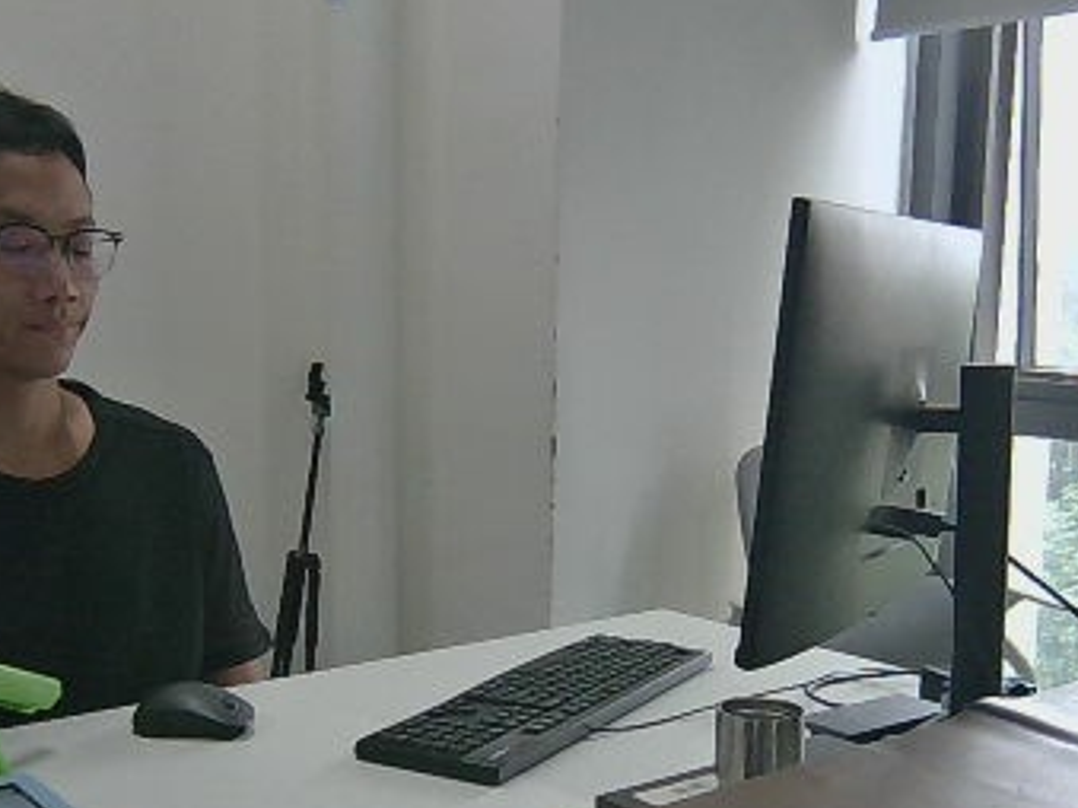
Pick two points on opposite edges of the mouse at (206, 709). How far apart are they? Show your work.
Physical size ≈ 10.1 cm
Edge pixels: (135, 709), (252, 709)
Apparent size = 252 - 135 = 117 px
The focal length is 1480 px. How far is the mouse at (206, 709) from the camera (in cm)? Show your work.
Distance from the camera = focal length × physical size / apparent size = 1480 × 10.1 / 117 = 127.8 cm
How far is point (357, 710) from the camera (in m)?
1.380
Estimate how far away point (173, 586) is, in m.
1.479
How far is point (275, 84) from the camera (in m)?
2.747
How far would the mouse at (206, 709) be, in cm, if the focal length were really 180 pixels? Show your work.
Distance from the camera = focal length × physical size / apparent size = 180 × 10.1 / 117 = 15.5 cm
